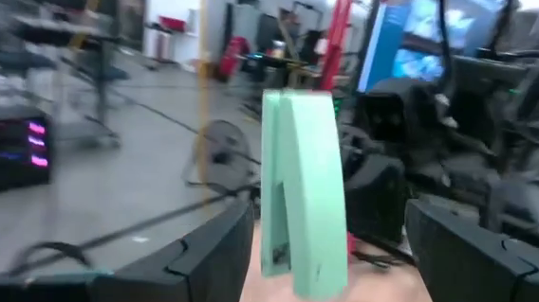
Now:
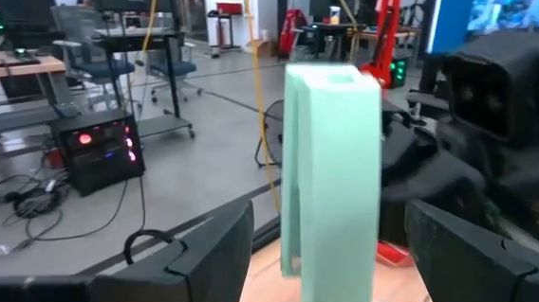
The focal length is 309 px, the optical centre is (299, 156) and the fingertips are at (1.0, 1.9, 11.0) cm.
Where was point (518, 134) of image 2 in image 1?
[413, 140]
